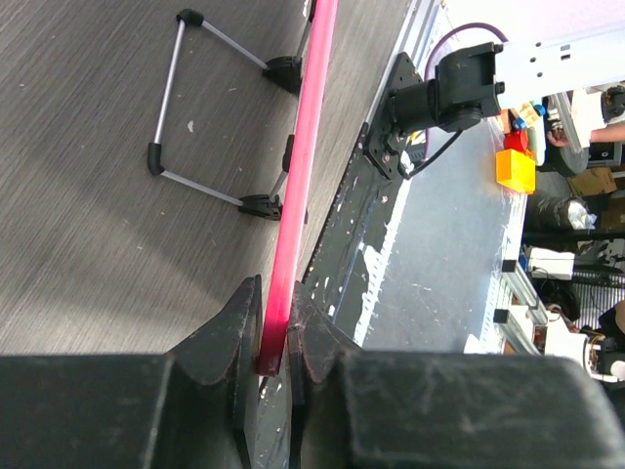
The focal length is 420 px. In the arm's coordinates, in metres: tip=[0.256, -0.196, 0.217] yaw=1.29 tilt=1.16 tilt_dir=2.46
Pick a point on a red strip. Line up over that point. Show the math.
Red strip: at (284, 271)
Spot straight below the gripper: (79, 289)
Error right in the image ≈ -0.026 m, after correcting for the viewing angle (in raw pixels, the point is right of the landing spot)
Error up in the image ≈ 0.004 m
Image right, in the arm's axes = (cos(yaw), sin(yaw)) = (cos(1.29), sin(1.29)) = (0.277, 0.961)
Image up, in the arm's axes = (-sin(yaw), cos(yaw)) = (-0.961, 0.277)
Move = error right × image right + error up × image up = -0.026 × (0.277, 0.961) + 0.004 × (-0.961, 0.277) = (-0.011, -0.024) m
Target = tip + move = (0.256, -0.196) + (-0.011, -0.024) = (0.245, -0.220) m
Distance to move = √((-0.011)² + (-0.024)²) = 0.026 m
Lined up already (within 0.02 m)? 0.026 ≥ 0.02, so no
